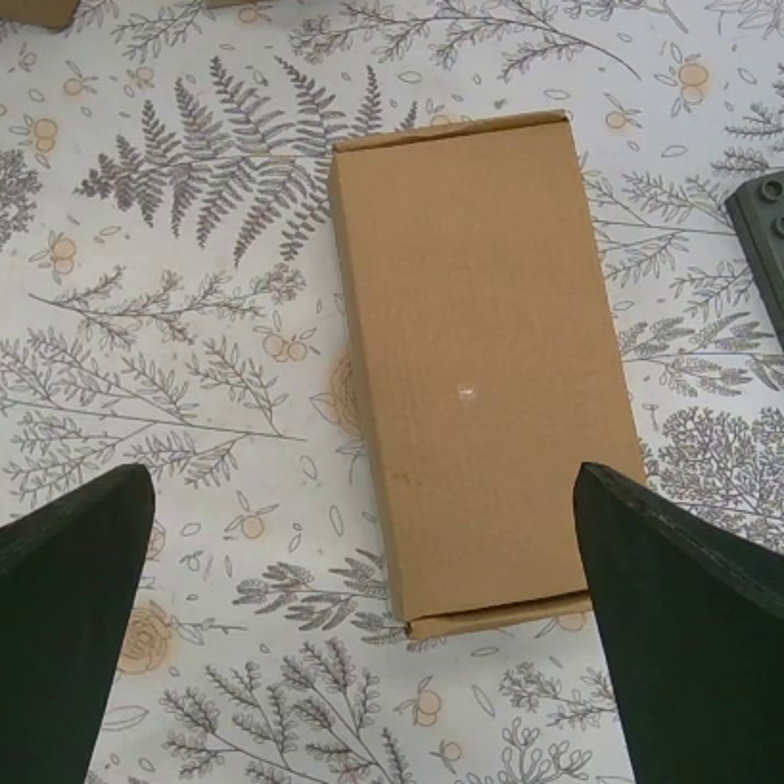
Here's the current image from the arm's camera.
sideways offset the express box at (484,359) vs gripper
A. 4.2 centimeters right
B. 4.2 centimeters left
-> A
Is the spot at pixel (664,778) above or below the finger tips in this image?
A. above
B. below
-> B
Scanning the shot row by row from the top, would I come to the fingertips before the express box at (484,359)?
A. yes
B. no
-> B
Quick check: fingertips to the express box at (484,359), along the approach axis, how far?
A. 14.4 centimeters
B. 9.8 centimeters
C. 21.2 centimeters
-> B
